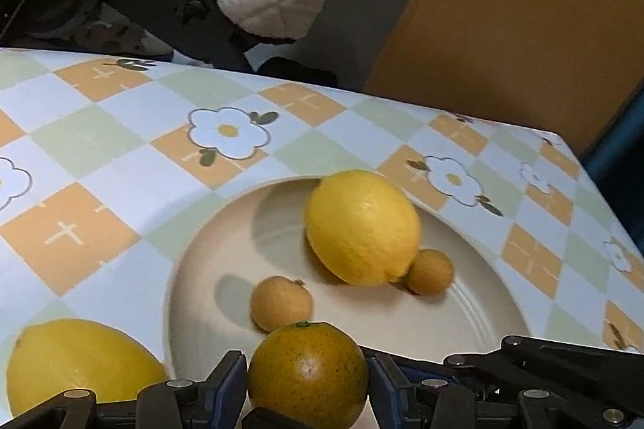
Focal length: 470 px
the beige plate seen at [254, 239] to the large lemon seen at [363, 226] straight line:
5.8 centimetres
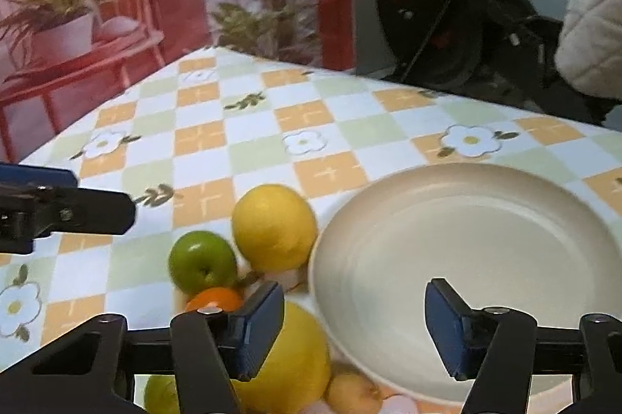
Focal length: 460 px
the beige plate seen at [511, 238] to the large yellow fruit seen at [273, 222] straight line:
15.9 centimetres
